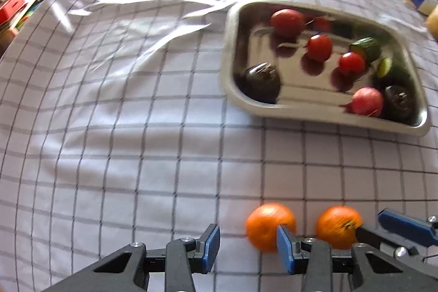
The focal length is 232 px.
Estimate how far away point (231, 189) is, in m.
0.216
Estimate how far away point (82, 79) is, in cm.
23.8
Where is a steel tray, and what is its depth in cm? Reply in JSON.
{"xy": [230, 76], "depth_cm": 20.7}
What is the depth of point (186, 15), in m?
0.265
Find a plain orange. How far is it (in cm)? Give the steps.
Pixel: (267, 224)
Endpoints: (251, 244), (288, 207)
Span in pixels = √((288 − 251)² + (244 − 207)²) = 52 px
True span ≈ 4.2 cm
Depth = focal length × true span / span in pixels = 232 × 4.2 / 52 = 18.7 cm
